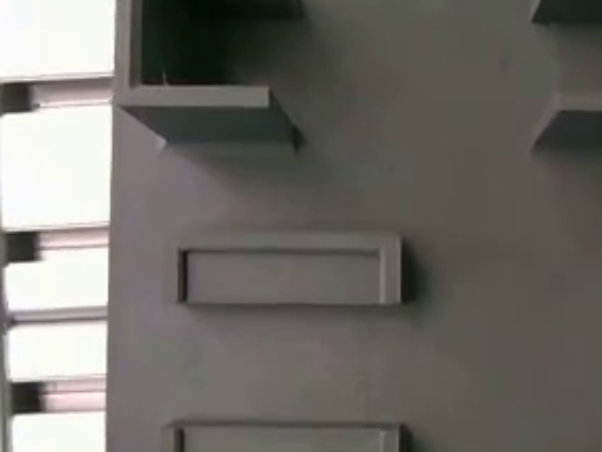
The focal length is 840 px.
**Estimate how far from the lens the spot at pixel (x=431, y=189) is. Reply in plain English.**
Estimated at 213 mm.

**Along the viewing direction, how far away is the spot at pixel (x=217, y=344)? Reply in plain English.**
Somewhere near 216 mm.

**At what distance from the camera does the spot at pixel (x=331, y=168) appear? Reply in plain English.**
Depth: 217 mm.

